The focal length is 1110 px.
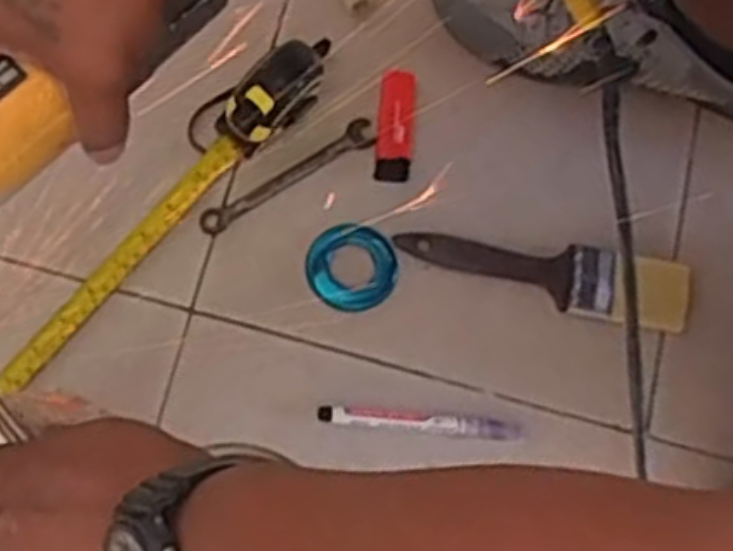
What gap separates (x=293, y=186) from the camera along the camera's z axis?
75.1 centimetres

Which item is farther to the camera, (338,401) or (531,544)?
(338,401)

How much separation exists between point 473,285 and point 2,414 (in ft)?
1.133

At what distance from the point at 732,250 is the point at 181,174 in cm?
37.9

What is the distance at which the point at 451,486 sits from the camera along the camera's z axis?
342 mm

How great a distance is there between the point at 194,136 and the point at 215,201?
0.048 metres

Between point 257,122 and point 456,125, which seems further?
point 456,125

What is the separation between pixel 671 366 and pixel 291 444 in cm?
25.4

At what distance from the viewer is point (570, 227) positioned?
762 mm

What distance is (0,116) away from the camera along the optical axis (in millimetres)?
457

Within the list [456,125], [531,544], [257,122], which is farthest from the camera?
[456,125]

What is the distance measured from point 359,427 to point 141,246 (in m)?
0.184

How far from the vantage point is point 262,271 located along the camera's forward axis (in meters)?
0.735

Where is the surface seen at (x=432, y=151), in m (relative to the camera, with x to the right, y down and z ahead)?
(0.045, -0.086, 0.769)

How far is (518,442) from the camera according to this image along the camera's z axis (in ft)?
2.328

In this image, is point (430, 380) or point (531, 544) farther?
point (430, 380)

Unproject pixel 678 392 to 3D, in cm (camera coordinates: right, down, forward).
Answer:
(20.0, 7.5, 74.3)

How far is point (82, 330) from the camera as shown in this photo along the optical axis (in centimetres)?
69.8

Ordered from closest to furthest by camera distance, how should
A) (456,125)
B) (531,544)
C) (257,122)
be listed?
1. (531,544)
2. (257,122)
3. (456,125)

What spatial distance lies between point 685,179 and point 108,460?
1.573ft

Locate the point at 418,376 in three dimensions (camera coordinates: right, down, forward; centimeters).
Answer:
(3.3, 6.5, 72.2)

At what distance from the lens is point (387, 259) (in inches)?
29.22

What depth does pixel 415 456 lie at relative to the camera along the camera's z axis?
0.703 meters
